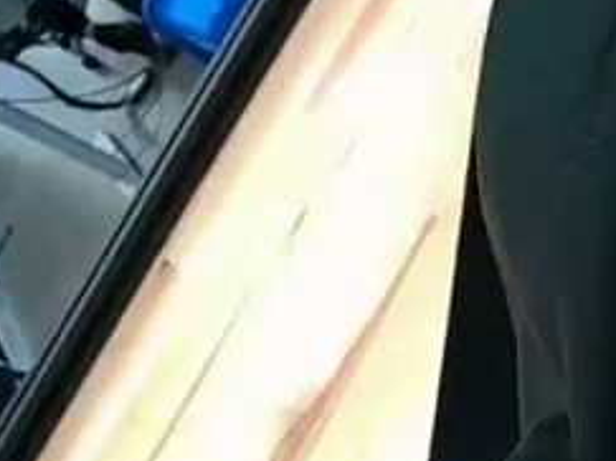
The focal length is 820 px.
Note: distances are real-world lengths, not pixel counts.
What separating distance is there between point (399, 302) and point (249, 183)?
0.482 feet

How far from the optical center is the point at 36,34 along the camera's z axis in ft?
9.269

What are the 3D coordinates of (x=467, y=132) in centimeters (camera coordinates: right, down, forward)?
(6.1, -3.7, 31.3)

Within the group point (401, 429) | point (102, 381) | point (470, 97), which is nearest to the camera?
point (401, 429)

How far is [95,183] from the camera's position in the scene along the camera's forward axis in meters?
3.030

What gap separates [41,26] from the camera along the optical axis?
2838 millimetres

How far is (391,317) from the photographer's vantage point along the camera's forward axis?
11.99 inches

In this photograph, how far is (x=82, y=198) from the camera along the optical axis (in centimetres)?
306.6

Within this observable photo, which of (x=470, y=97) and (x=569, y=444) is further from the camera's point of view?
(x=470, y=97)

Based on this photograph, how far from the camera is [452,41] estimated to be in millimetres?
346

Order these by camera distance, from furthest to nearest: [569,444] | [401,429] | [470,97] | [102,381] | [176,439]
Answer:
1. [102,381]
2. [176,439]
3. [470,97]
4. [401,429]
5. [569,444]

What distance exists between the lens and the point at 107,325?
1.571 feet

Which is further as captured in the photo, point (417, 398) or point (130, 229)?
point (130, 229)

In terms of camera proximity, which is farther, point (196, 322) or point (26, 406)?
point (26, 406)

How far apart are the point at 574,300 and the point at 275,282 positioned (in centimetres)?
29.4

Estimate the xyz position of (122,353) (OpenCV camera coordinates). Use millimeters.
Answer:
(-93, 65, 460)

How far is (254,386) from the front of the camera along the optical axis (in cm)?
35.4

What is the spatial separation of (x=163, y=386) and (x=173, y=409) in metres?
0.020

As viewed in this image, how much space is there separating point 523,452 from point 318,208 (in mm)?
288

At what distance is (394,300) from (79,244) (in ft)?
8.972

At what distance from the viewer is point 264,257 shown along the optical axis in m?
0.390

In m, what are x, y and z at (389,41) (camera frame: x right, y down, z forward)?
(0.038, -0.086, 0.386)

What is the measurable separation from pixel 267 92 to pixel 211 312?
12.4 cm
